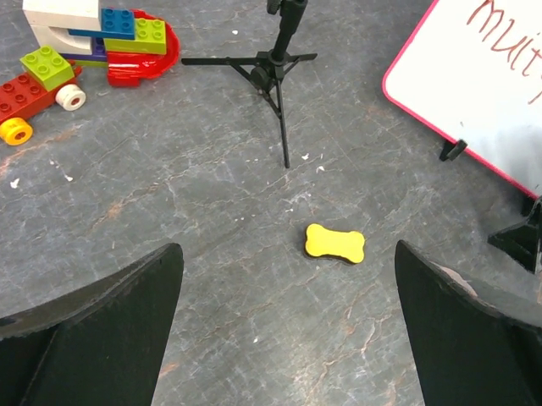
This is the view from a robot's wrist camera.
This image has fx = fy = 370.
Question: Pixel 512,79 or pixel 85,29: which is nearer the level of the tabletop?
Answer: Pixel 85,29 is lower.

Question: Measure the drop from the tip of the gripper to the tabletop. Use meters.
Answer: I'd estimate 0.257 m.

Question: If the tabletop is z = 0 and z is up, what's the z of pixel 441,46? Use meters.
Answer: Its height is 0.084 m.

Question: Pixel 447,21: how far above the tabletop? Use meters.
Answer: Its height is 0.102 m.

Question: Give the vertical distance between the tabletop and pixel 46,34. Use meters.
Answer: It's 0.047 m up.

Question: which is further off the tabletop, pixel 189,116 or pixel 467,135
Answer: Pixel 467,135 is higher.

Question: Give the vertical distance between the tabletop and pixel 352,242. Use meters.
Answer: It's 0.019 m up.

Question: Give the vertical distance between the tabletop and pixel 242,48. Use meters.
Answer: It's 0.000 m up.

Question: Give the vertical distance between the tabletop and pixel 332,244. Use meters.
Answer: Its height is 0.018 m.

